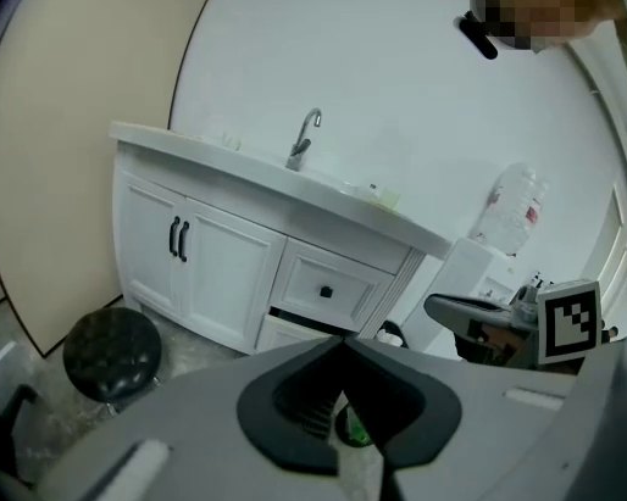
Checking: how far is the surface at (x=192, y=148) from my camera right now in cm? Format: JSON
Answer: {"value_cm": 33.7}
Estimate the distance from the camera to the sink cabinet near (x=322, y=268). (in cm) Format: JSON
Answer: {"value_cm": 45.1}
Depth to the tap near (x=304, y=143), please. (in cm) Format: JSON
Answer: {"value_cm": 64.5}
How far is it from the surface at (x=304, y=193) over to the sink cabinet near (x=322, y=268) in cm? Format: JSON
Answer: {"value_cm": 19.2}
